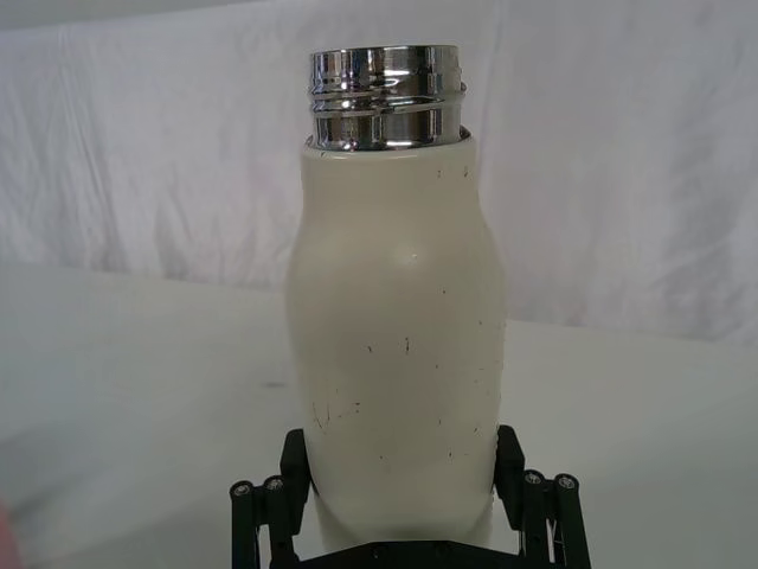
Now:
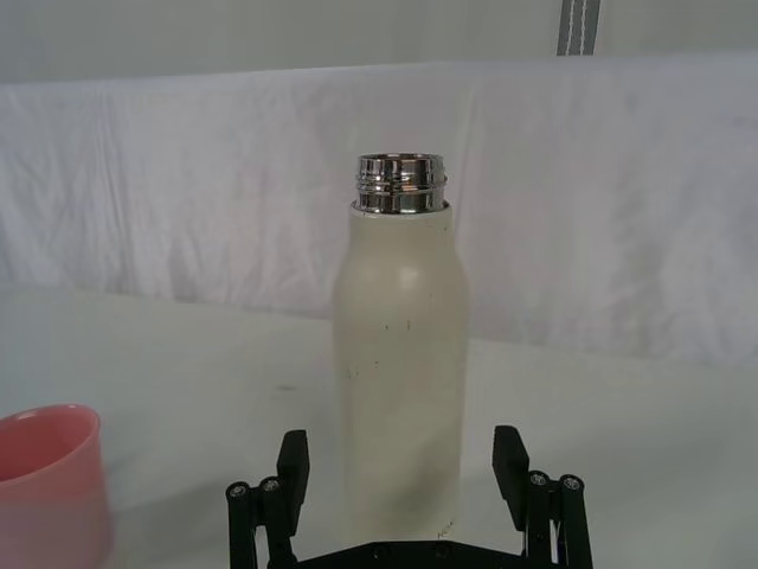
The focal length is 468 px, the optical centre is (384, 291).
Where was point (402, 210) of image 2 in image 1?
[388, 142]
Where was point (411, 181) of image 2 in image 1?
[402, 88]
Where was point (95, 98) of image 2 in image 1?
[58, 46]
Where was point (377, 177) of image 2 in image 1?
[342, 83]
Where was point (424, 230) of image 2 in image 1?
[428, 176]
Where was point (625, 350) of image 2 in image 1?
[679, 328]
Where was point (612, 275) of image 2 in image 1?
[667, 240]
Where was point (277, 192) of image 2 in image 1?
[268, 150]
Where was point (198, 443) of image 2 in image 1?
[165, 456]
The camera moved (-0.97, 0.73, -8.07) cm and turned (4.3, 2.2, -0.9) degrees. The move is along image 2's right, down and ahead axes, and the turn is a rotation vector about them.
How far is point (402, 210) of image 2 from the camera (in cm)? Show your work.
Match in image 1: (388, 142)
Lens distortion: small
Corrected for the turn = (388, 142) rotated by (-4.3, -2.2, 0.9) degrees = (372, 180)
Disparity in x = 372 − 402 = -30 px
Pixels from centre = 372 − 384 = -12 px
Depth = (focal length × move right − pixels from centre × move ahead) / disparity = (468 × (-0.97) − (-12) × (-8.07)) / (-30) = (-453.96 − 96.84) / (-30) = -550.8 / (-30) = 18.4 cm
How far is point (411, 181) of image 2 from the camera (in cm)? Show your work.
Match in image 1: (402, 88)
Lens distortion: small
Corrected for the turn = (402, 88) rotated by (-4.3, -2.2, 0.9) degrees = (387, 129)
Disparity in y = 129 − 181 = -52 px
Pixels from centre = 129 − 291 = -162 px
Depth = (focal length × move down − pixels from centre × move ahead) / disparity = (468 × 0.73 − (-162) × (-8.07)) / (-52) = (341.64 − 1307.34) / (-52) = -965.7 / (-52) = 18.6 cm
